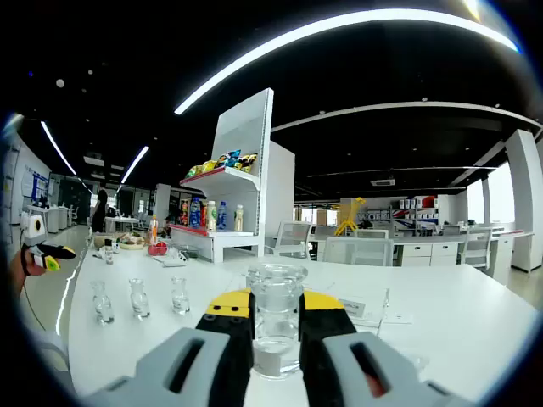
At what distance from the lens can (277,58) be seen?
5.653 feet

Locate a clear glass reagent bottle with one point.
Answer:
(275, 326)

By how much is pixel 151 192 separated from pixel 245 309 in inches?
319.61

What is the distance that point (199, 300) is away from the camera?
1.408ft

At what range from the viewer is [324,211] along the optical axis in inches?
219.53

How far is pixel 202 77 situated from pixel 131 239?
86.30 inches

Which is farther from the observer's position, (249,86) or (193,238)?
(249,86)

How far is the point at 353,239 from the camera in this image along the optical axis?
1.037 metres

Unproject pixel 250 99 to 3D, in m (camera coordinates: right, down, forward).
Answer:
(-0.245, -0.938, 1.399)

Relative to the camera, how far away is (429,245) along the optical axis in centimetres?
154.2

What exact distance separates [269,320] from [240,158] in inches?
45.55

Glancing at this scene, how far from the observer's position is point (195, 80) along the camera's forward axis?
1.874 m

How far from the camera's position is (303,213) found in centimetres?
578.8

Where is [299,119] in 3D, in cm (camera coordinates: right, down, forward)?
(37.8, -152.7, 295.1)

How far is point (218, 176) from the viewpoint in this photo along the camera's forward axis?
42.18 inches

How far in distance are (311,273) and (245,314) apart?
801mm

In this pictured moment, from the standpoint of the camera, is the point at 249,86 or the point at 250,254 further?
the point at 249,86

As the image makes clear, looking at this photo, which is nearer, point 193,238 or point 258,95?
point 193,238
